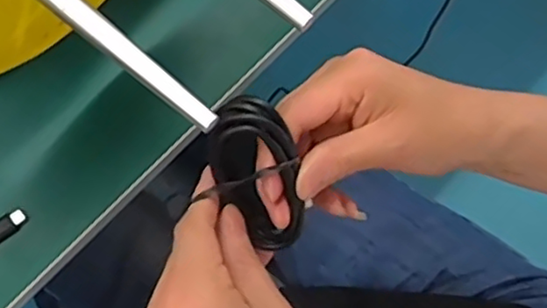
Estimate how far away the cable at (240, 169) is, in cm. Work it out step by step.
Edge pixels: (235, 96), (282, 249)
Real size ≈ 7.1 cm
Apparent size = sqrt((282 - 235)^2 + (249 - 96)^2) = 160 px
Focal length ≈ 650 px
Depth = focal length * real size / apparent size = 650 * 7.1 / 160 = 28.8 cm
